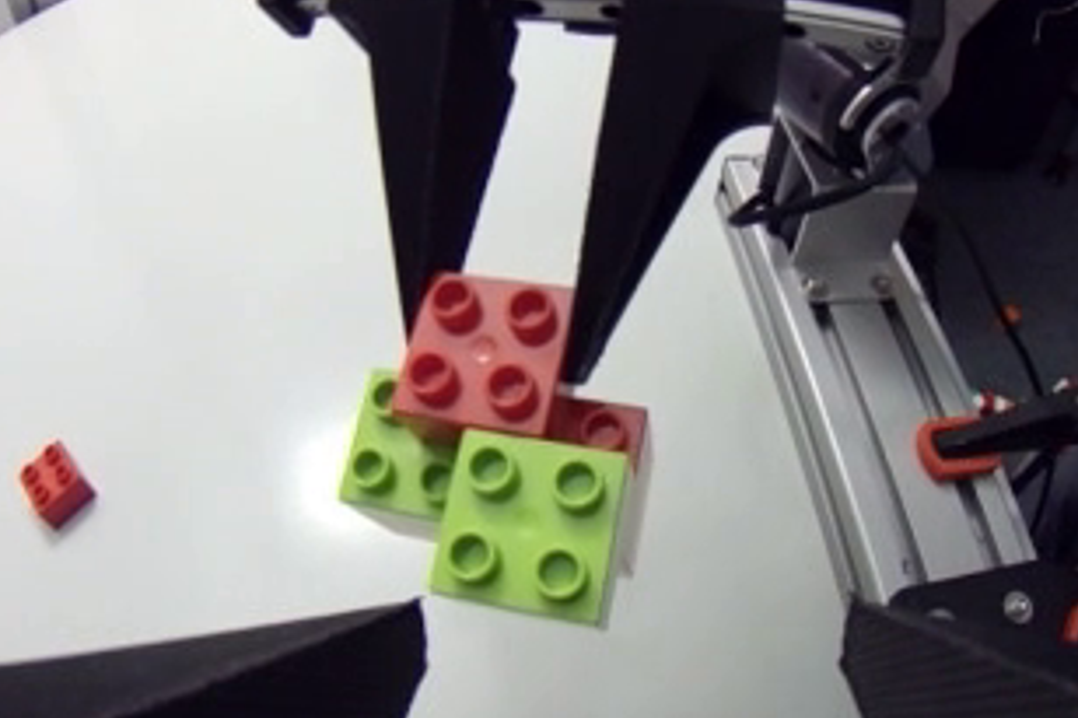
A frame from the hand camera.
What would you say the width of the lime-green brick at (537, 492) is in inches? Roughly 1.2 in
